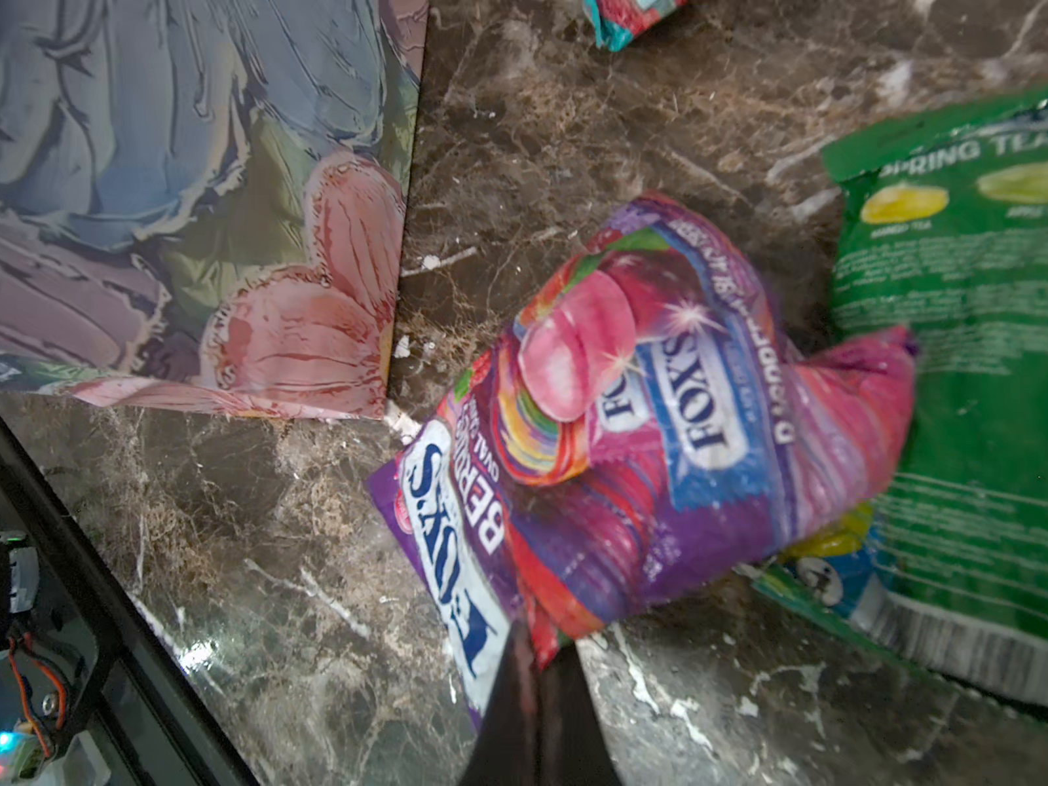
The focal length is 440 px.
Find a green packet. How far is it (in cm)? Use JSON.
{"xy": [997, 571], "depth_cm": 8.9}
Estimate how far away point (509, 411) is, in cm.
10.3
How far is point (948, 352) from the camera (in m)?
0.10
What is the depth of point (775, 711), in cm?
13.0
